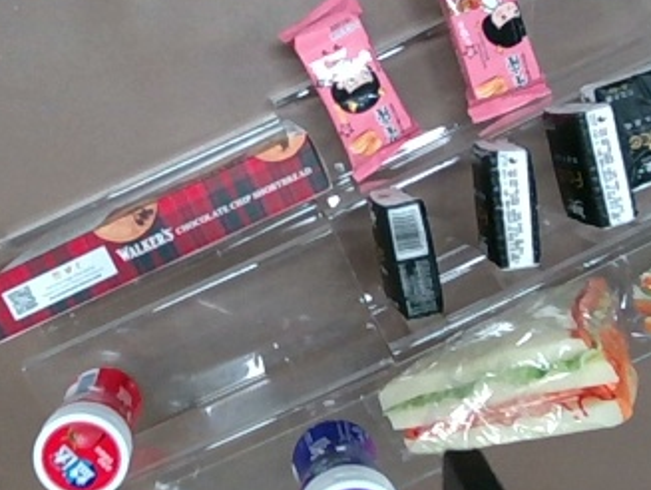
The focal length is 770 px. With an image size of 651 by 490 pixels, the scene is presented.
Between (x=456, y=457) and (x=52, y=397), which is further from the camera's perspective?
(x=52, y=397)

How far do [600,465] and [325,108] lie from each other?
14.67 inches

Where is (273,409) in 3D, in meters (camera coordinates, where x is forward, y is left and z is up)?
(0.600, 0.041, -0.126)

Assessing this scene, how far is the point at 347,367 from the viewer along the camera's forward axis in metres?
0.608

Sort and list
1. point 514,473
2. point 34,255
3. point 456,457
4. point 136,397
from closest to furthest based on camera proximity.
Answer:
point 456,457
point 34,255
point 136,397
point 514,473

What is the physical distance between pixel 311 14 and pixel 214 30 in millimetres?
85

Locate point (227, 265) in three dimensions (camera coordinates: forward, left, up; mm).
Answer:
(589, 76, -16)

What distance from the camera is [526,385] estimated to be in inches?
15.50

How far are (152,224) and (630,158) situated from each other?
0.303 m

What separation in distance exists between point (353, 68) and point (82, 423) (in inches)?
11.10

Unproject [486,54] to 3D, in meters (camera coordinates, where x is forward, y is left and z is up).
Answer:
(0.523, -0.109, 0.130)

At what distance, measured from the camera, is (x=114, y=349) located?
0.590 meters

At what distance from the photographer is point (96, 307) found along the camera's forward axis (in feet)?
1.916

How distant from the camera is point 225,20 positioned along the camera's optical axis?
0.565 metres

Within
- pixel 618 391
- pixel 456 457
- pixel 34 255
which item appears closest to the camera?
pixel 456 457

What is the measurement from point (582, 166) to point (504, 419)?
0.162 meters

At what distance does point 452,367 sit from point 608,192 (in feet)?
0.484

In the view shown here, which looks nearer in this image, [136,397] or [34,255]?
[34,255]

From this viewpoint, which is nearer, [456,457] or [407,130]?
[456,457]

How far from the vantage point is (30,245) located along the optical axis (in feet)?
1.902

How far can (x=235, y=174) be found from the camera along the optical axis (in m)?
0.475

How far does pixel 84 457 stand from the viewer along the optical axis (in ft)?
1.419

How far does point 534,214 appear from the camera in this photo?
471 mm
